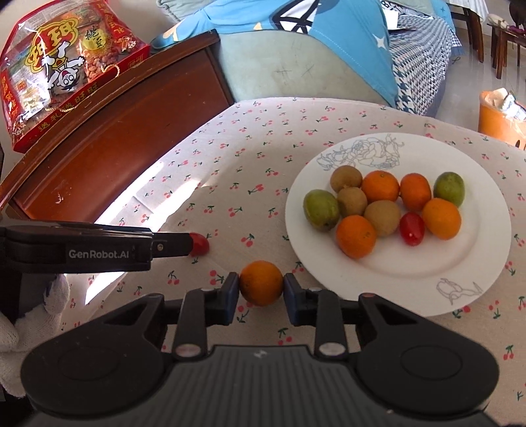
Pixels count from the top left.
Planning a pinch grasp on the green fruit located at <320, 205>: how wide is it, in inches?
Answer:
1.0 inches.
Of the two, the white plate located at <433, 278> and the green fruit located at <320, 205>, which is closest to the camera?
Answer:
The white plate.
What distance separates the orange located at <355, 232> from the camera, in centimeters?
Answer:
15.6 centimeters.
